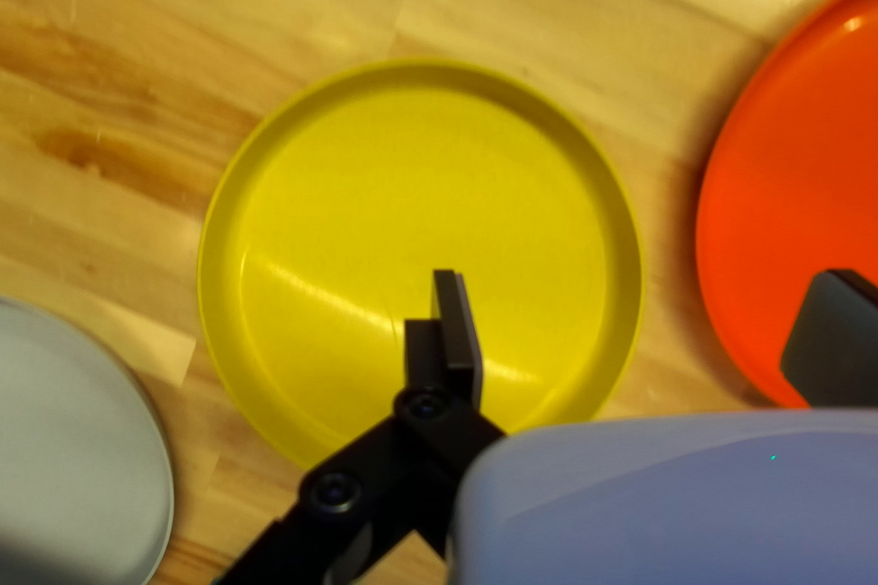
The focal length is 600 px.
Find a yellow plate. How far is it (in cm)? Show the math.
Pixel: (409, 206)
Opposite edges: (198, 289), (632, 215)
Span in the image = sqrt((632 - 198)^2 + (289 - 215)^2) = 440 px
True span: about 24.2 cm
Depth = focal length * true span / span in the image = 600 * 24.2 / 440 = 33.0 cm
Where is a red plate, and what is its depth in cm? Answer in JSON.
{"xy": [822, 184], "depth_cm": 32.1}
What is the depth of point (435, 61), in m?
0.304
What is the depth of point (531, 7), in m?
0.313
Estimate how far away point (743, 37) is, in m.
0.310
